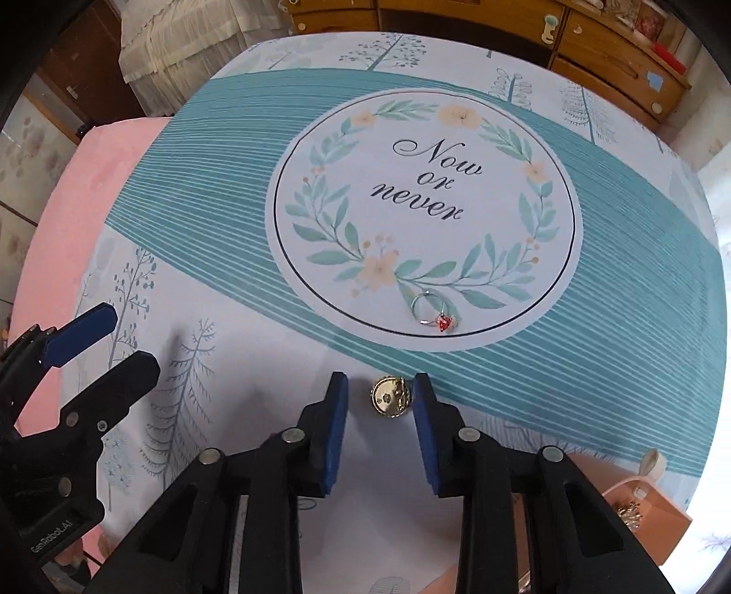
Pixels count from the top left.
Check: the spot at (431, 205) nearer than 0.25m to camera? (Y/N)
Y
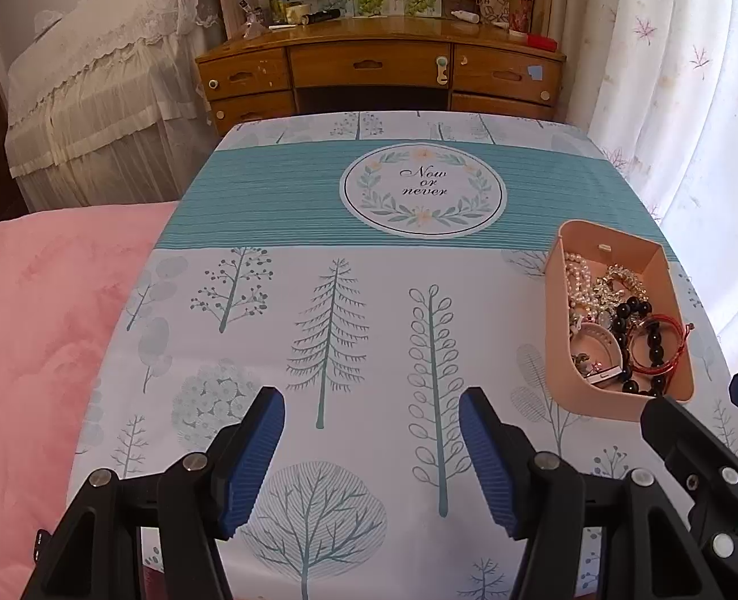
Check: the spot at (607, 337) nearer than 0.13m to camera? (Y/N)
N
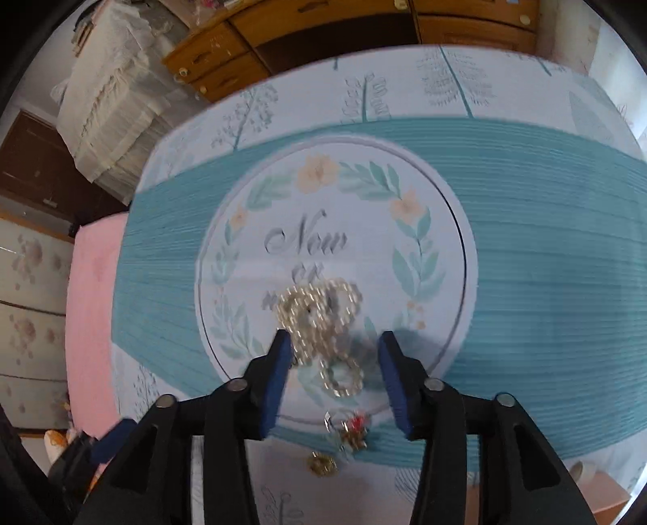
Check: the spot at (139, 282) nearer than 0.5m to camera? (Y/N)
Y
